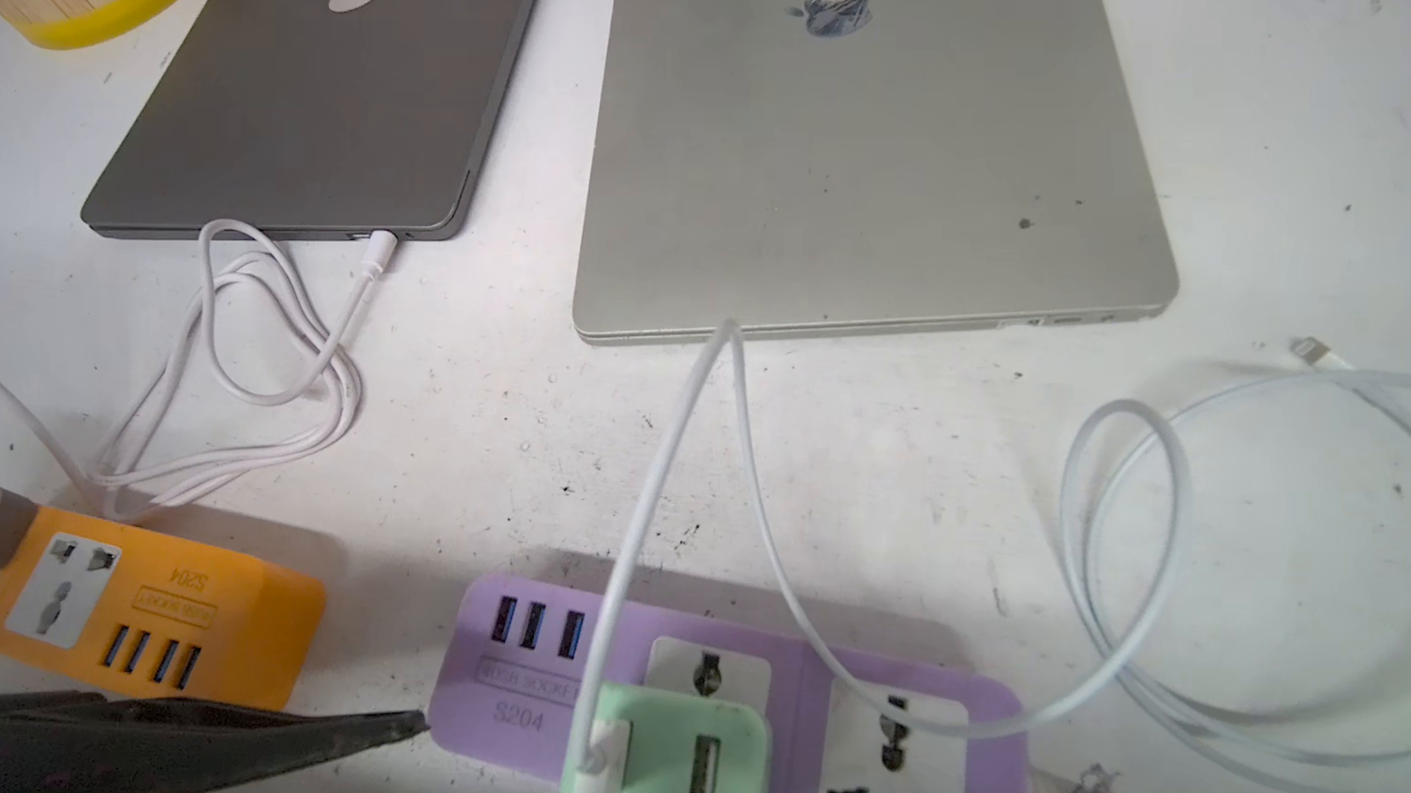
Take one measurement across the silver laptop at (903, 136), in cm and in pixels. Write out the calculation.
Physical size ≈ 21.3 cm
Edge pixels: (597, 136), (1138, 136)
Size in the image = 1138 − 597 = 541 px
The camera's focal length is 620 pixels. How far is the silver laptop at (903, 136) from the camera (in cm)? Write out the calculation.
Distance = focal length × physical size / size in the image = 620 × 21.3 / 541 = 24.4 cm
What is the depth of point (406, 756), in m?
0.207
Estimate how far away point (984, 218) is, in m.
0.230
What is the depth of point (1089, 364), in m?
0.217
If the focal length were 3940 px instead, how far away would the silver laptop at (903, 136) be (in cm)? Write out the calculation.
Distance = focal length × physical size / size in the image = 3940 × 21.3 / 541 = 155.1 cm
